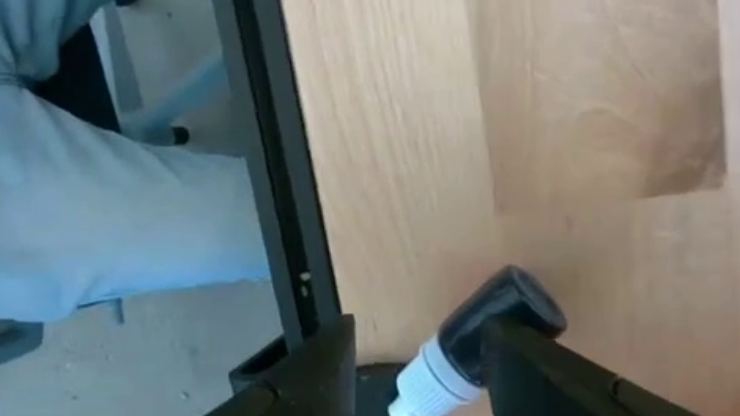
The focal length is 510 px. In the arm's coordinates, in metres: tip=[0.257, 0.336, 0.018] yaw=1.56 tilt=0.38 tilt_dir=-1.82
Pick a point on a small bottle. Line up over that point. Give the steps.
Small bottle: pixel (469, 352)
Going straight down, the gripper lands at: (431, 313)
Error right in the picture ≈ 0.012 m
Error up in the picture ≈ -0.001 m
Picture right, in the arm's axes = (cos(yaw), sin(yaw)) = (cos(1.56), sin(1.56)) = (0.011, 1.000)
Picture up, in the arm's axes = (-sin(yaw), cos(yaw)) = (-1.000, 0.011)
Move = error right × picture right + error up × picture up = 0.012 × (0.011, 1.000) + (-0.001) × (-1.000, 0.011) = (0.001, 0.012) m
New position = tip + move = (0.257, 0.336) + (0.001, 0.012) = (0.258, 0.348) m
Length of the move = √(0.001² + 0.012²) = 0.012 m
Lined up before the move (within 0.02 m)? 0.012 < 0.02, so yes
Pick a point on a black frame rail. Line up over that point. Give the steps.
Black frame rail: pixel (282, 197)
Going straight down, the gripper lands at: (431, 313)
Error right in the picture ≈ -0.037 m
Error up in the picture ≈ 0.026 m
Picture right, in the arm's axes = (cos(yaw), sin(yaw)) = (cos(1.56), sin(1.56)) = (0.011, 1.000)
Picture up, in the arm's axes = (-sin(yaw), cos(yaw)) = (-1.000, 0.011)
Move = error right × picture right + error up × picture up = -0.037 × (0.011, 1.000) + 0.026 × (-1.000, 0.011) = (-0.026, -0.037) m
New position = tip + move = (0.257, 0.336) + (-0.026, -0.037) = (0.231, 0.299) m
Length of the move = √((-0.026)² + (-0.037)²) = 0.045 m
Lined up before the move (within 0.02 m)? 0.045 ≥ 0.02, so no
